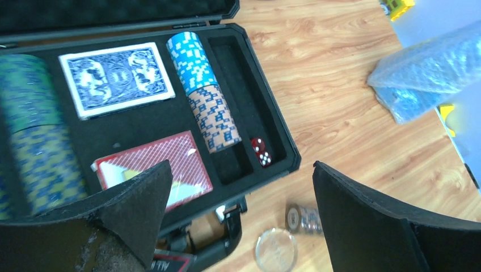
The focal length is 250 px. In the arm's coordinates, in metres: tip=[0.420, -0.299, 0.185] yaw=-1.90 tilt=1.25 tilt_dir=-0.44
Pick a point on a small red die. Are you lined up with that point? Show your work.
Small red die: pixel (257, 143)
Where the gripper would land if it went straight down: (206, 189)
Error right in the picture ≈ 0.060 m
Error up in the picture ≈ 0.060 m
Picture right, in the arm's axes = (cos(yaw), sin(yaw)) = (cos(-1.90), sin(-1.90)) = (-0.323, -0.946)
Picture up, in the arm's axes = (-sin(yaw), cos(yaw)) = (0.946, -0.323)
Move = error right · picture right + error up · picture up = 0.060 · (-0.323, -0.946) + 0.060 · (0.946, -0.323) = (0.037, -0.076) m
Goal = tip + move = (0.420, -0.299) + (0.037, -0.076) = (0.457, -0.375) m
Length of the move = √(0.037² + (-0.076)²) = 0.085 m
Lined up (within 0.02 m)? 0.085 ≥ 0.02, so no
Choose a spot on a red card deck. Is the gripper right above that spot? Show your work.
Red card deck: pixel (119, 166)
Where the gripper would land if it went straight down: (206, 189)
Error right in the picture ≈ -0.081 m
Error up in the picture ≈ 0.015 m
Picture right, in the arm's axes = (cos(yaw), sin(yaw)) = (cos(-1.90), sin(-1.90)) = (-0.323, -0.946)
Picture up, in the arm's axes = (-sin(yaw), cos(yaw)) = (0.946, -0.323)
Move = error right · picture right + error up · picture up = -0.081 · (-0.323, -0.946) + 0.015 · (0.946, -0.323) = (0.040, 0.072) m
Goal = tip + move = (0.420, -0.299) + (0.040, 0.072) = (0.460, -0.227) m
Length of the move = √(0.040² + 0.072²) = 0.082 m
Lined up (within 0.02 m)? 0.082 ≥ 0.02, so no
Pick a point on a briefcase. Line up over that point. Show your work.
Briefcase: pixel (50, 29)
Where the gripper would land if it went straight down: (206, 189)
Error right in the picture ≈ -0.165 m
Error up in the picture ≈ 0.142 m
Picture right, in the arm's axes = (cos(yaw), sin(yaw)) = (cos(-1.90), sin(-1.90)) = (-0.323, -0.946)
Picture up, in the arm's axes = (-sin(yaw), cos(yaw)) = (0.946, -0.323)
Move = error right · picture right + error up · picture up = -0.165 · (-0.323, -0.946) + 0.142 · (0.946, -0.323) = (0.188, 0.110) m
Goal = tip + move = (0.420, -0.299) + (0.188, 0.110) = (0.608, -0.189) m
Length of the move = √(0.188² + 0.110²) = 0.218 m
Lined up to begin with (within 0.02 m)? 0.218 ≥ 0.02, so no
